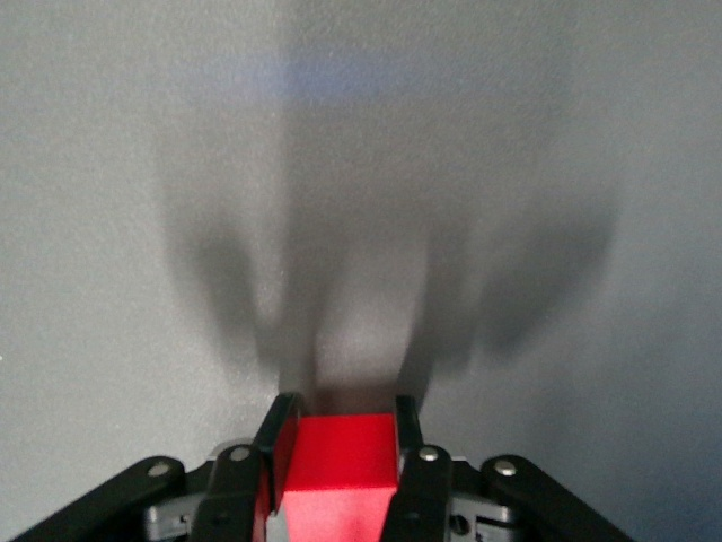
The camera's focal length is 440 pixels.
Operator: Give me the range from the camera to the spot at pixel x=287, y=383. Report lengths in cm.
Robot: ~15.3 cm
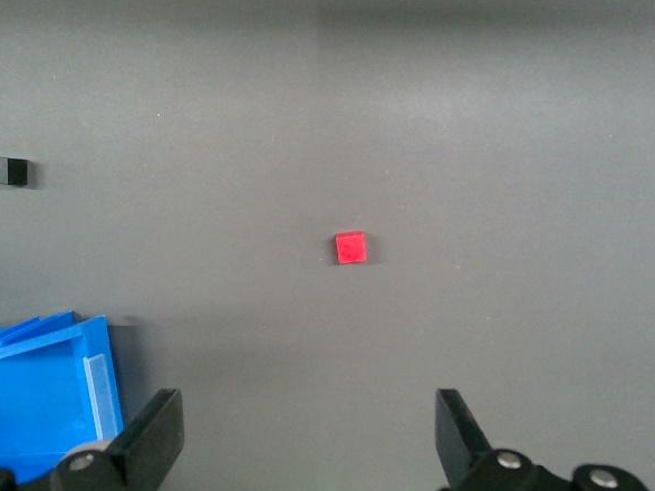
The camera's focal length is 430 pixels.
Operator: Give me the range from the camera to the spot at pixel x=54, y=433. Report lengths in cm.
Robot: ~64.0 cm
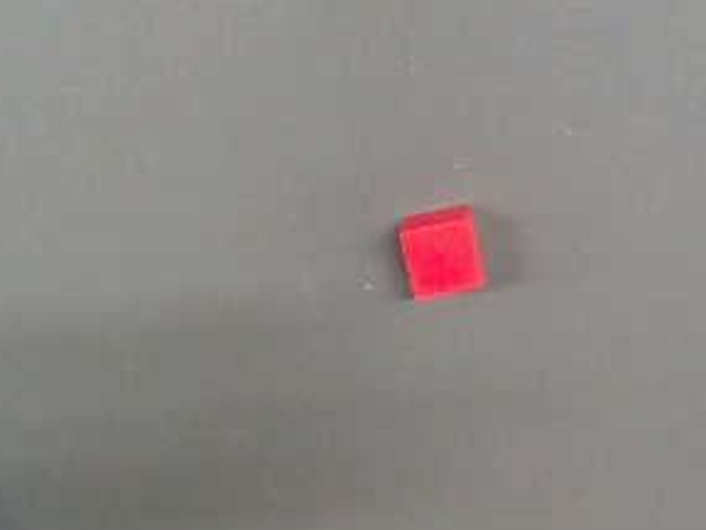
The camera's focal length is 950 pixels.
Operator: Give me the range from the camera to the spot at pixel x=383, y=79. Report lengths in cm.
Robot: ~48.5 cm
